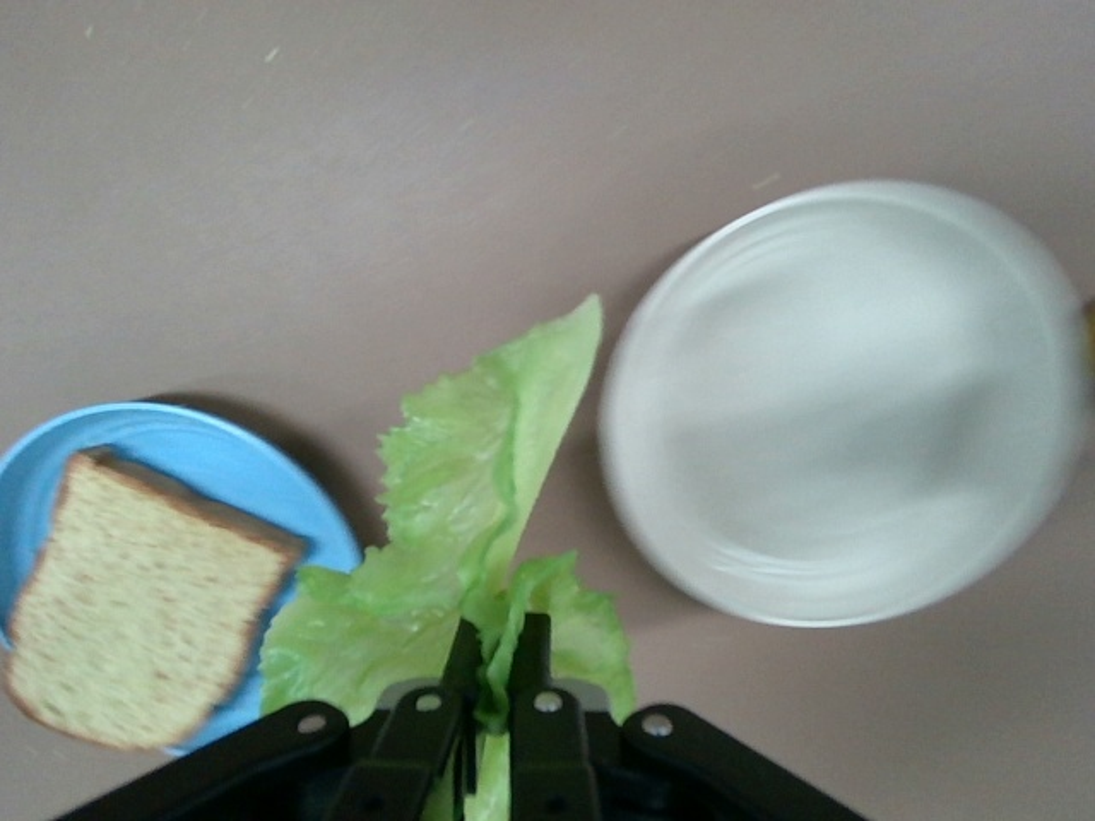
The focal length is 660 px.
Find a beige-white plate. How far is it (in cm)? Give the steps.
Location: (847, 402)
Opposite edges: (823, 187), (862, 623)
Size in pixels = sqrt((862 - 823)**2 + (623 - 187)**2) = 438 px
True size ~ 20.8 cm
Depth = focal length * true size / size in pixels = 660 * 20.8 / 438 = 31.3 cm
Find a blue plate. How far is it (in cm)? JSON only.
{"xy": [204, 452], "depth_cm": 32.9}
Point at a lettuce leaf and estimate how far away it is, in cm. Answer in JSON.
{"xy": [488, 498], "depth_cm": 15.7}
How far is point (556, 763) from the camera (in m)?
0.095
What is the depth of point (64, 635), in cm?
32.9
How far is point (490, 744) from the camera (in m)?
0.133
